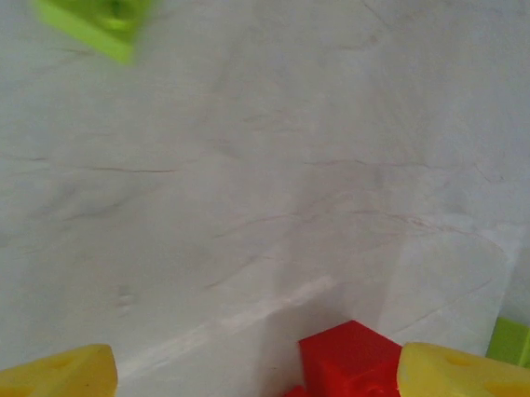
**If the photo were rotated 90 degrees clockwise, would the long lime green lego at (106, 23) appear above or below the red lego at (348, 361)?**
Above.

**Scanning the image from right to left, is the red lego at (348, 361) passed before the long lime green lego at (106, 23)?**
Yes.

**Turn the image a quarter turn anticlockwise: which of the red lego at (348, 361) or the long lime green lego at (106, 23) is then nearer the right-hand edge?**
The red lego.

